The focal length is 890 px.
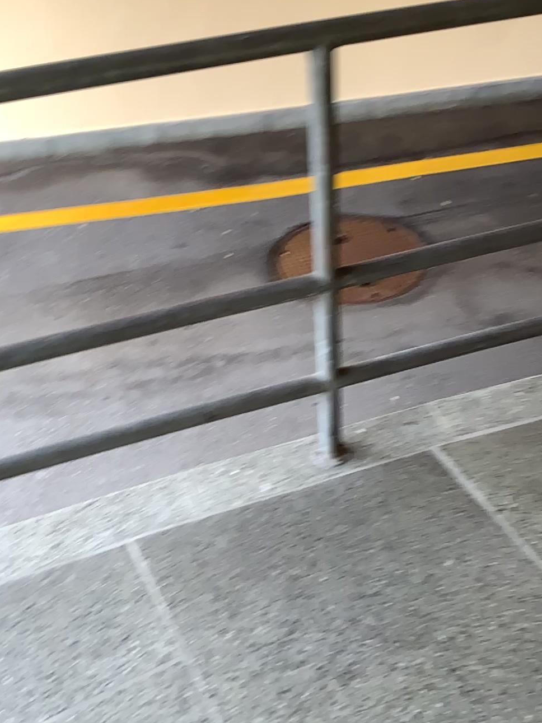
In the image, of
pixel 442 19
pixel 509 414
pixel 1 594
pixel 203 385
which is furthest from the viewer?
pixel 203 385

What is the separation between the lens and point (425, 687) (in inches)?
60.0

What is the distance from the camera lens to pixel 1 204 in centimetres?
501

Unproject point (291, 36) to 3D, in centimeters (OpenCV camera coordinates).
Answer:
(3, -49, 134)

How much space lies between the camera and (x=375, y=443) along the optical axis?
2036 millimetres

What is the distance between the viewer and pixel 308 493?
1.90 meters

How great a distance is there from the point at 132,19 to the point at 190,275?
5.35ft

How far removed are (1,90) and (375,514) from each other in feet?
3.53

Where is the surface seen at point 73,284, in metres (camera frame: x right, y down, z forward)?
(-0.93, -0.36, 4.24)

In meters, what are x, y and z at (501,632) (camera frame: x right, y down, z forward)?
(0.42, 0.50, 1.60)

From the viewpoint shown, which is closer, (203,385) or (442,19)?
(442,19)

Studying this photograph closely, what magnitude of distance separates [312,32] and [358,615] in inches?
40.3

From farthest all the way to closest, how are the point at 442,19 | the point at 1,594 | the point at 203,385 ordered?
the point at 203,385 > the point at 1,594 > the point at 442,19

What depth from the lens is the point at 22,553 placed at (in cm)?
181

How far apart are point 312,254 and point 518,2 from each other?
56 cm

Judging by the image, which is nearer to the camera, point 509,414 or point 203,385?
point 509,414

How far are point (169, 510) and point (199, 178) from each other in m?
3.42

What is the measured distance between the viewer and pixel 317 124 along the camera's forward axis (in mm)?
1458

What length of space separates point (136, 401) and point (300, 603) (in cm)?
188

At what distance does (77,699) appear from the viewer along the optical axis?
156 centimetres

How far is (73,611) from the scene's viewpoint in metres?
1.70

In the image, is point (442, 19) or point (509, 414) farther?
point (509, 414)

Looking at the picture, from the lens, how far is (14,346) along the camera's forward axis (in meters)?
1.55
